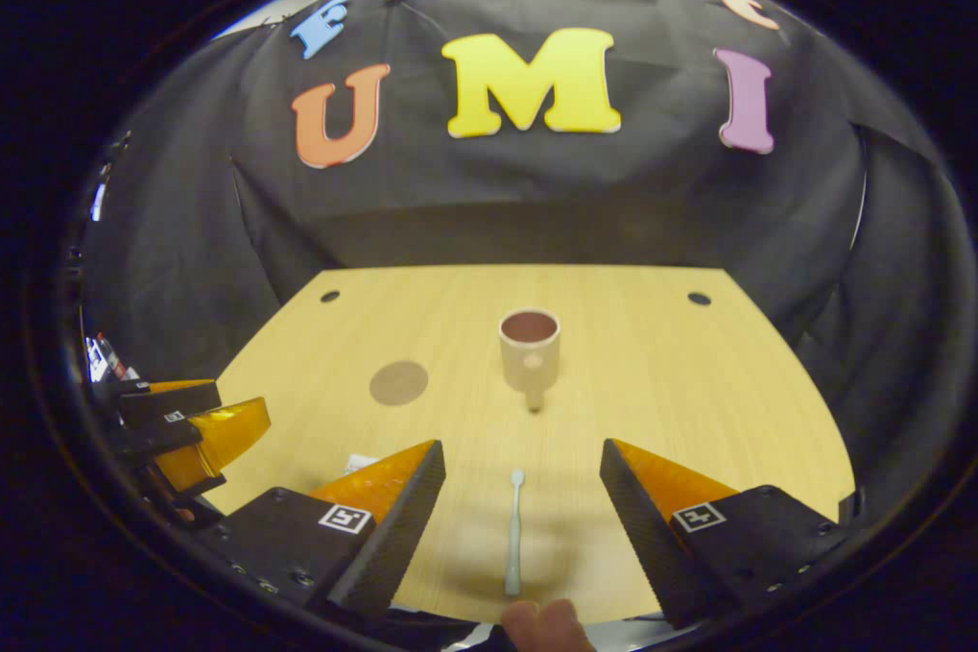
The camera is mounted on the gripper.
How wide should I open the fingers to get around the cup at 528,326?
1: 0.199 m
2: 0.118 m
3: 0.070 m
3
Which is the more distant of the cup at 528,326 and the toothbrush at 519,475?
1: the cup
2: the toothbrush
1
